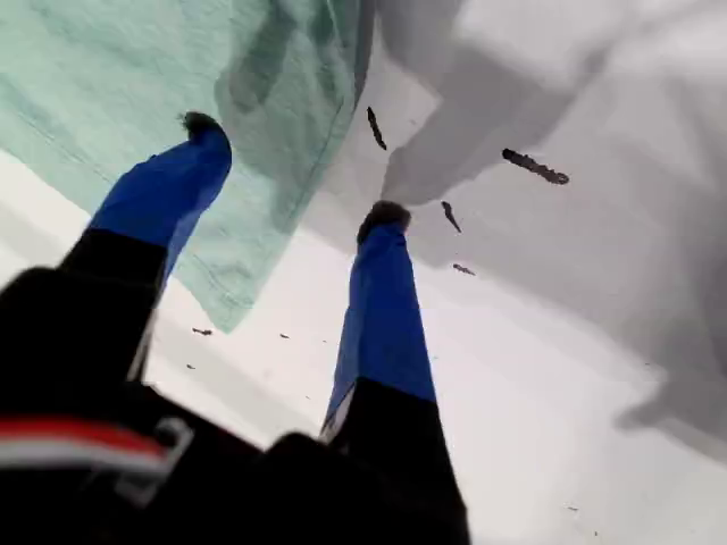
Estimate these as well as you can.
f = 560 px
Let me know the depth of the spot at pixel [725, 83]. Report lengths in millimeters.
112 mm
